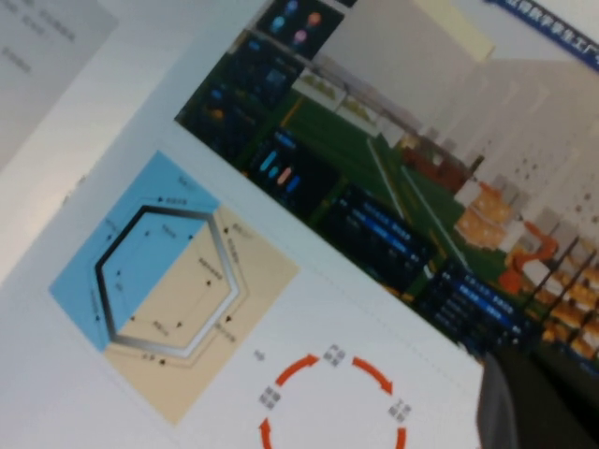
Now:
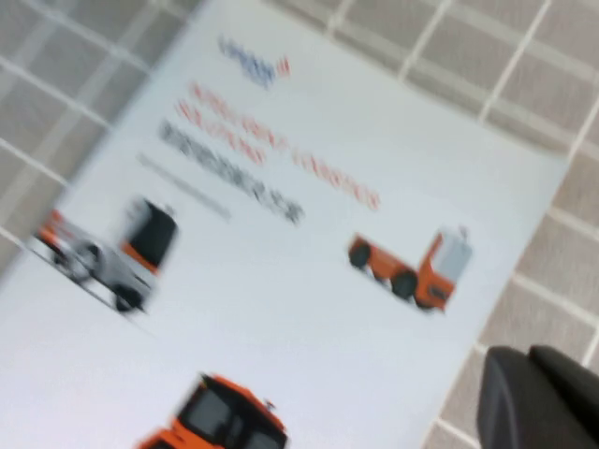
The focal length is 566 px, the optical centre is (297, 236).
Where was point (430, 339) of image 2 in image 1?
out of view
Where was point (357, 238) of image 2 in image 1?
out of view
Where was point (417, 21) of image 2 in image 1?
out of view
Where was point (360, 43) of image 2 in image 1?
out of view
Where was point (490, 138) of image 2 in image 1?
out of view
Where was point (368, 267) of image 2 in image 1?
out of view
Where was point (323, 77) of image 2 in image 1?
out of view
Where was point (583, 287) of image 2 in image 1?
out of view
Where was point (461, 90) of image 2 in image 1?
out of view
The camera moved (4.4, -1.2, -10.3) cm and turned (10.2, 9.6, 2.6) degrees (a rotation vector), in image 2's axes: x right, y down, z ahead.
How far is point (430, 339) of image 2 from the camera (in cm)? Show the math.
In image 1: out of view, so can't triangulate
Depth ≈ 27.1 cm
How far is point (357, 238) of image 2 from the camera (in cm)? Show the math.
In image 1: out of view, so can't triangulate
Depth ≈ 28.6 cm
